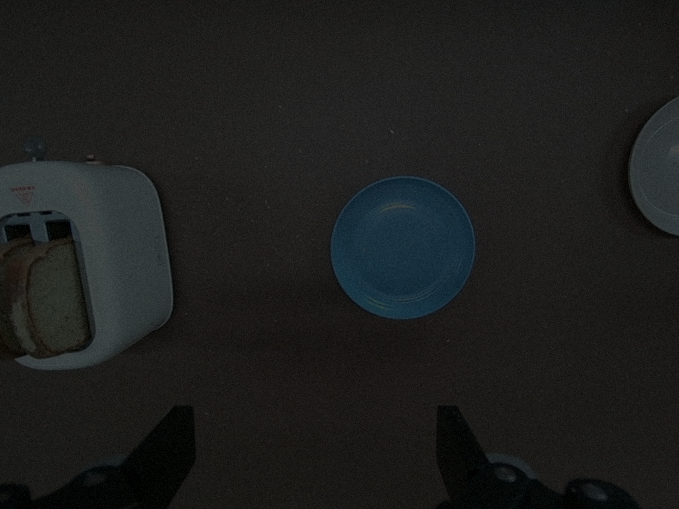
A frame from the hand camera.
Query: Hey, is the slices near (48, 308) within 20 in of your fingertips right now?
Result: Yes
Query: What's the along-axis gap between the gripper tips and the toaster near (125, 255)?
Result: 11.7 in
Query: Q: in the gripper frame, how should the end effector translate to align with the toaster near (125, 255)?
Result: 9.2 in left; 1.6 in up
